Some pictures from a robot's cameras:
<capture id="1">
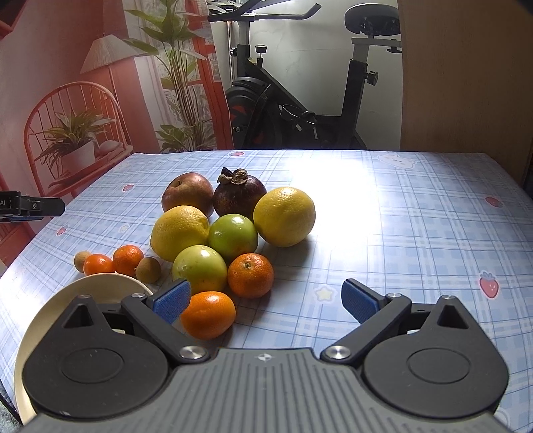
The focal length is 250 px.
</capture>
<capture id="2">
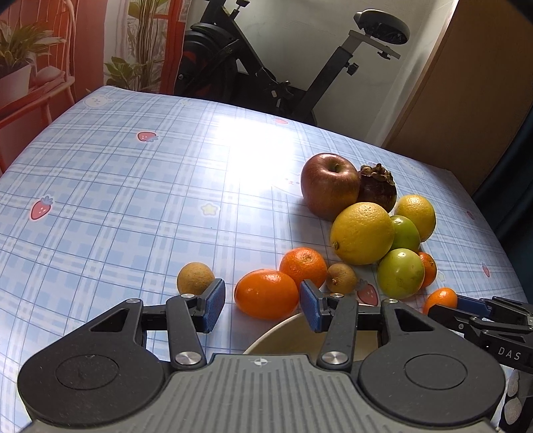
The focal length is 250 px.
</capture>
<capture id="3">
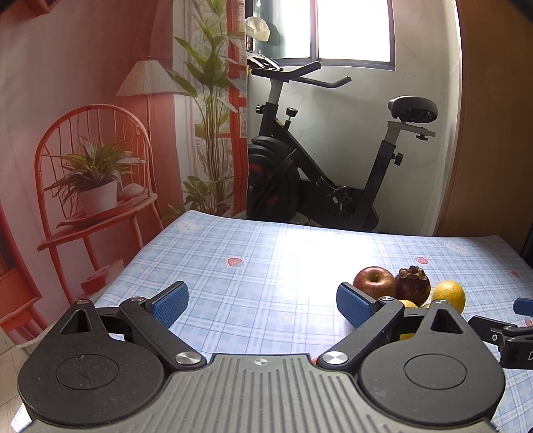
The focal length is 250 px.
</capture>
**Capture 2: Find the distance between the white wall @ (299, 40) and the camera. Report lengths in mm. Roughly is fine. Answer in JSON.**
{"estimate_mm": 943}

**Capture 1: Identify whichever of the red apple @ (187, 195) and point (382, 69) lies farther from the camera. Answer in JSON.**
{"estimate": "point (382, 69)"}

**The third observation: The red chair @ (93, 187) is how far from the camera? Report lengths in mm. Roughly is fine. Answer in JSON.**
{"estimate_mm": 623}

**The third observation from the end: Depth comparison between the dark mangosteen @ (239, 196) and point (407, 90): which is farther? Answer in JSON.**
{"estimate": "point (407, 90)"}

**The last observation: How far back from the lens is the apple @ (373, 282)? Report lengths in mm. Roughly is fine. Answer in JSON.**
{"estimate_mm": 291}

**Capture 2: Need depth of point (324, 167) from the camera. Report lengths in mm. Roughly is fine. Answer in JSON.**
{"estimate_mm": 229}

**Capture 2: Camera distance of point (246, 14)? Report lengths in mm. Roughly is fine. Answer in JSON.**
{"estimate_mm": 919}

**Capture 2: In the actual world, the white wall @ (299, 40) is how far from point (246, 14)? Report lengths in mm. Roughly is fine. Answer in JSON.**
{"estimate_mm": 314}

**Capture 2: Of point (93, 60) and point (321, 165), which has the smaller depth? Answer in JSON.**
{"estimate": "point (321, 165)"}

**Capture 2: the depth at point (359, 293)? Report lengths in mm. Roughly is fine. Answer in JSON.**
{"estimate_mm": 206}

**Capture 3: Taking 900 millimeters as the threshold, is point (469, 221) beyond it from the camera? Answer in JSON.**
{"estimate": false}

